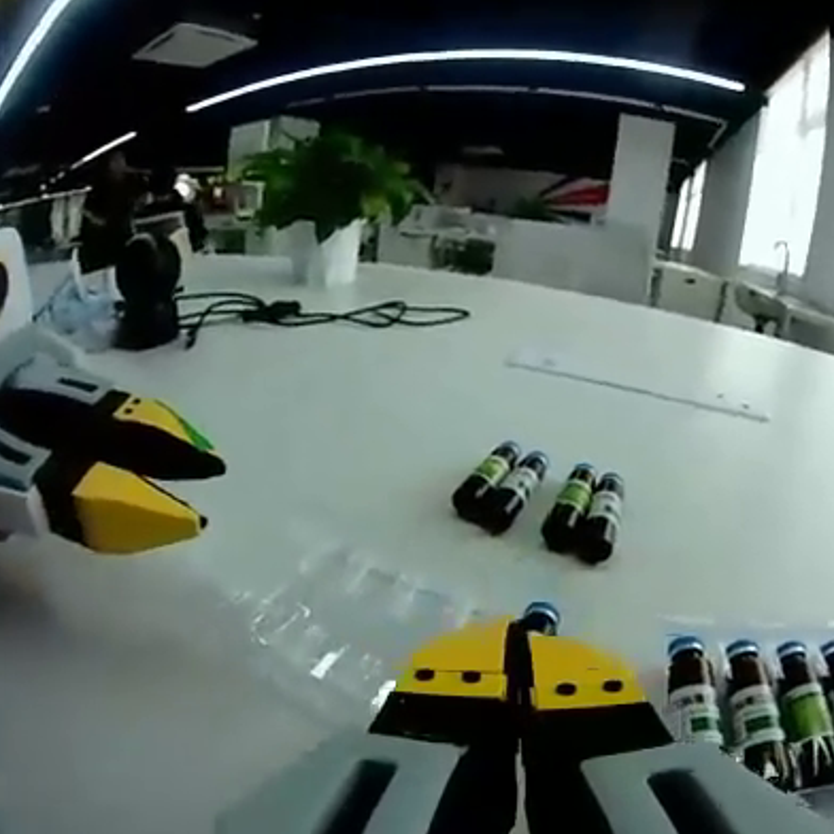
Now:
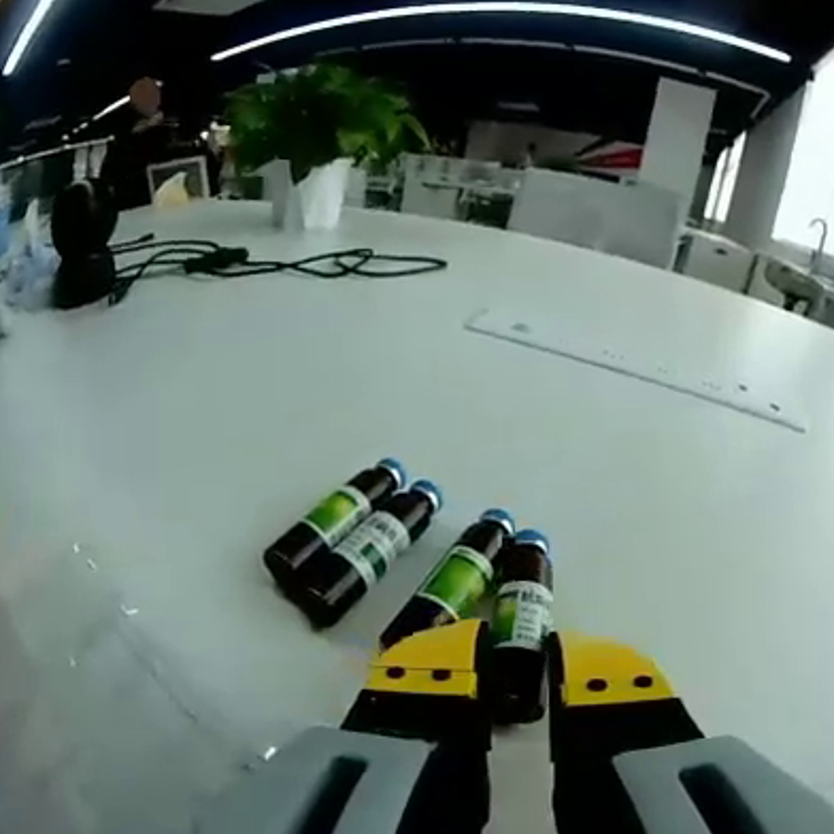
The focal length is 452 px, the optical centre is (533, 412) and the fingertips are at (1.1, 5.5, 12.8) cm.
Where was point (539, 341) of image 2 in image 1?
[567, 371]
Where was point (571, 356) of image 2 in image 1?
[596, 381]
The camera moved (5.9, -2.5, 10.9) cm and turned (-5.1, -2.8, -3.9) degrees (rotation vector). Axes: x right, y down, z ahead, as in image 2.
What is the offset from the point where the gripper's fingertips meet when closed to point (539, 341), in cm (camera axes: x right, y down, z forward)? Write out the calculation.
Same point in image 1: (567, 371)
Lens distortion: small
Corrected for the turn = (567, 371) rotated by (5.1, 2.8, 3.9) degrees = (594, 333)
Shift in x = 594 - 539 = 55 px
Pixels from centre = 594 - 533 = 61 px
Depth = (focal length * move right - pixels from centre * move ahead) / shift = (452 * 5.9 - 61 * 10.9) / 55 = (2666.8 - 664.9) / 55 = 2001.9 / 55 = 36.4 cm
Right of the camera = (x - centre x) * depth / focal length = (539 - 533) * 36.4 / 452 = 0.5 cm
Down from the camera = (y - centre y) * depth / focal length = (341 - 412) * 36.4 / 452 = -5.7 cm
From the fingertips = (right, down, depth) - fingertips = (0.5, -5.7, 36.4) - (1.1, 5.5, 12.8) = (-0.6, -11.2, 23.6) cm
Would closing now pinch that exact spot? no
